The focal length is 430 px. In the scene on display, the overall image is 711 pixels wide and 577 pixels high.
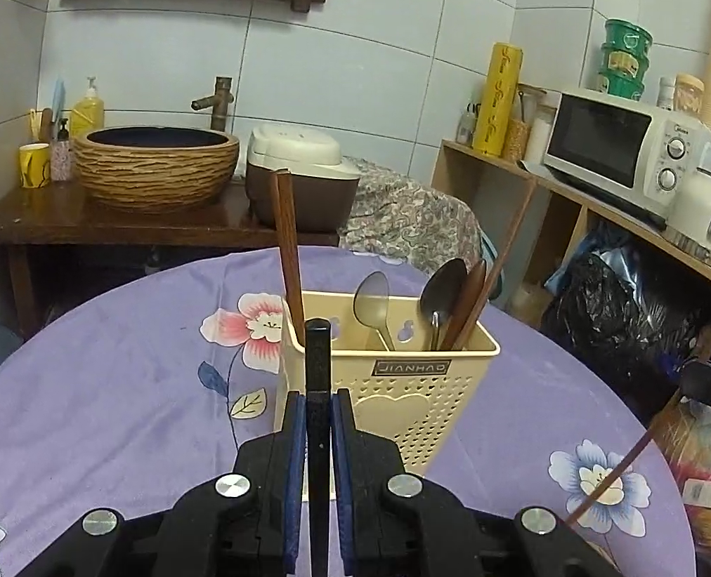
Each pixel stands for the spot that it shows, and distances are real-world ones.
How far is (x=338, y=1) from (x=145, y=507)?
1292 millimetres

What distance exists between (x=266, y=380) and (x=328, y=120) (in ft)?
3.311

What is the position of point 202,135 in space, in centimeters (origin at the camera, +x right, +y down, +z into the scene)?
(-38.3, -39.2, 100.1)

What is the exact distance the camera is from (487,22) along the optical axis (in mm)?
1237

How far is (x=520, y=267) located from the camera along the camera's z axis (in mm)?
1312

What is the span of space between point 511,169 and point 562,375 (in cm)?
71.0

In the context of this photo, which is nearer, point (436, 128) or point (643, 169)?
point (643, 169)

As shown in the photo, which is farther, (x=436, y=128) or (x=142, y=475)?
(x=436, y=128)

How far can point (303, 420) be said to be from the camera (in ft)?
0.352

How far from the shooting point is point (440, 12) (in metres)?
1.176

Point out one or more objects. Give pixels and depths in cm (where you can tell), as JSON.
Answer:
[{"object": "rice cooker", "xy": [301, 174]}, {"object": "purple flowered tablecloth", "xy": [107, 385], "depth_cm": 36.2}, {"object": "microwave", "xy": [620, 153], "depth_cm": 86.0}, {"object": "woven basin", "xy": [157, 167], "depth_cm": 73.1}, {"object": "dark wooden counter", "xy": [51, 216], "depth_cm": 70.8}, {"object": "black chopstick", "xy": [318, 490], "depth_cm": 12.6}]

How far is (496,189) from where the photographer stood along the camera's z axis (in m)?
1.429

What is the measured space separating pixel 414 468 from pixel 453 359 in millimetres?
119

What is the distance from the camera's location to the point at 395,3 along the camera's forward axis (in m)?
1.119

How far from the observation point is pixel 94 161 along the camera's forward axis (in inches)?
27.84

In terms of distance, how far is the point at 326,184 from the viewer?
80.9 centimetres

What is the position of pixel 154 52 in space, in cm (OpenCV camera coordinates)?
(-53.6, -65.1, 95.9)

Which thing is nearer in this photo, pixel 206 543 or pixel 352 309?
pixel 206 543
